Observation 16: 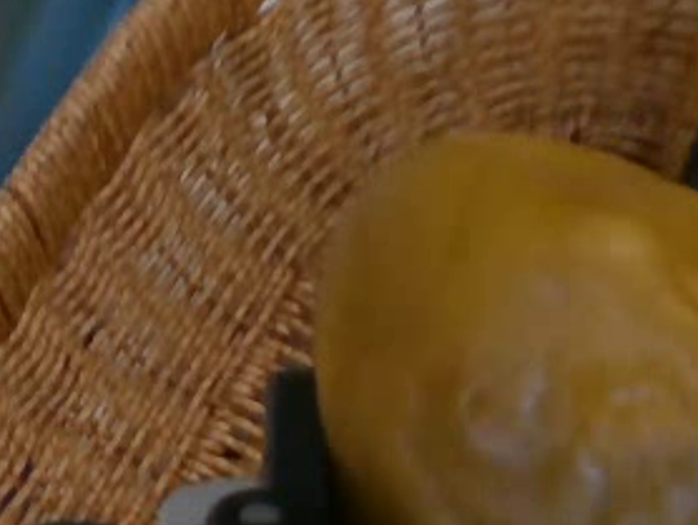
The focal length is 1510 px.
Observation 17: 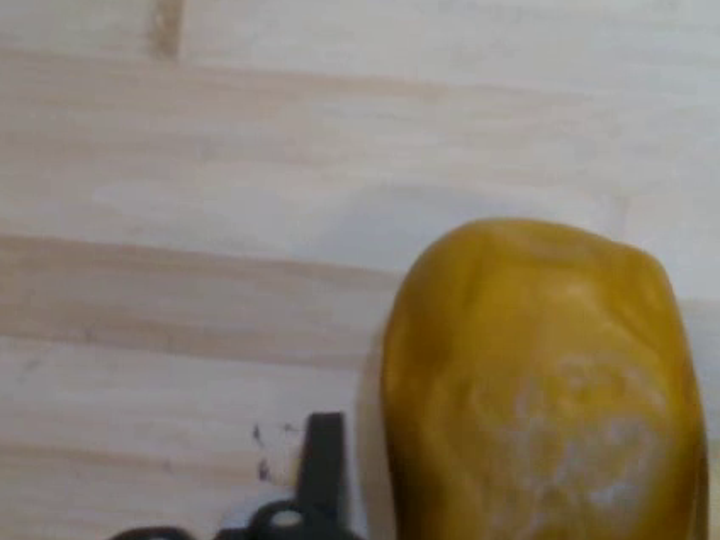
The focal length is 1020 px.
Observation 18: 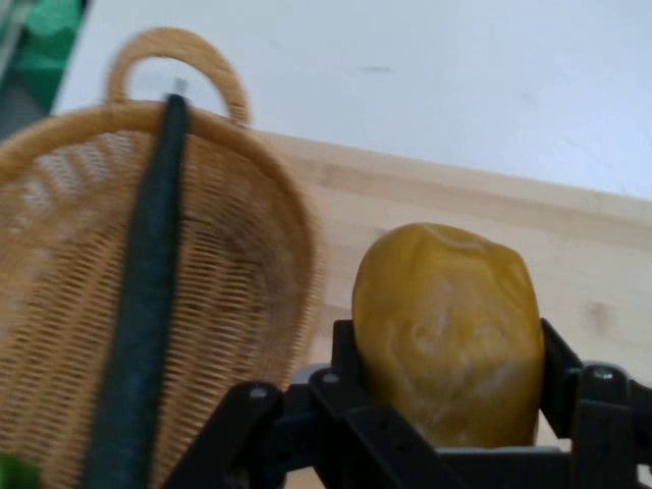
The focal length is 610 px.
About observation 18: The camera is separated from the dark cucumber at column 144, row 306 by 14.6 in.
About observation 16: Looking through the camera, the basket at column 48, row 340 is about 14.2 in away.
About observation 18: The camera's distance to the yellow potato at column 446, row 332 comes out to 5.9 in.
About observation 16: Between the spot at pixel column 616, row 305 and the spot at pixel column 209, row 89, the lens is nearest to the spot at pixel column 616, row 305.
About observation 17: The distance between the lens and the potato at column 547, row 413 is 6.6 in.
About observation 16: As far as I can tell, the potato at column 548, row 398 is 5.9 in from the camera.
